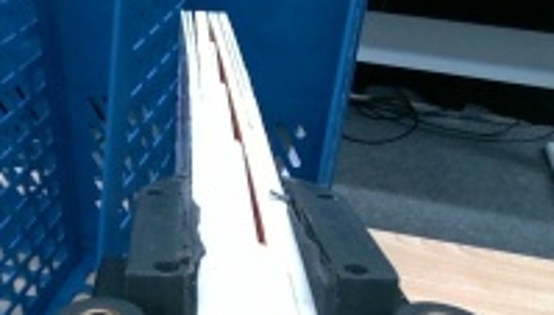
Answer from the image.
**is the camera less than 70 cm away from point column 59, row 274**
yes

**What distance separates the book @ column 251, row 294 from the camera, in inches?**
3.4 in

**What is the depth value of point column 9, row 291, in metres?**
0.326 m

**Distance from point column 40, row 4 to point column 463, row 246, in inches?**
13.8 in

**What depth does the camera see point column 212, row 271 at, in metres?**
0.090 m

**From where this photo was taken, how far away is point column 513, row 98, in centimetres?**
204.0 cm

